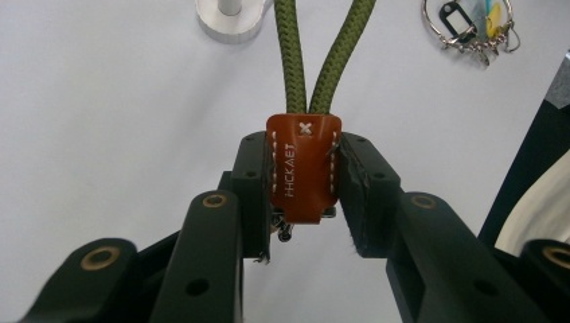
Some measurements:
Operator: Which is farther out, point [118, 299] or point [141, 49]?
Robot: Of point [118, 299] and point [141, 49], the one farther from the camera is point [141, 49].
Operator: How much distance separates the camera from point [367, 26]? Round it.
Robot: Point [367, 26] has a depth from the camera of 29 cm.
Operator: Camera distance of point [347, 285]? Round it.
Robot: From where the picture was taken, point [347, 285] is about 25 cm away.
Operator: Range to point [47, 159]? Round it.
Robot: Seen from the camera, point [47, 159] lies at a depth of 22 cm.
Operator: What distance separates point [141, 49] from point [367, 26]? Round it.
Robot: The straight-line distance between point [141, 49] and point [367, 26] is 21 cm.
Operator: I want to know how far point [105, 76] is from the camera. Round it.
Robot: Point [105, 76] is at a depth of 24 cm.
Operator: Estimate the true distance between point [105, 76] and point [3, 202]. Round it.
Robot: Point [105, 76] and point [3, 202] are 12 cm apart.
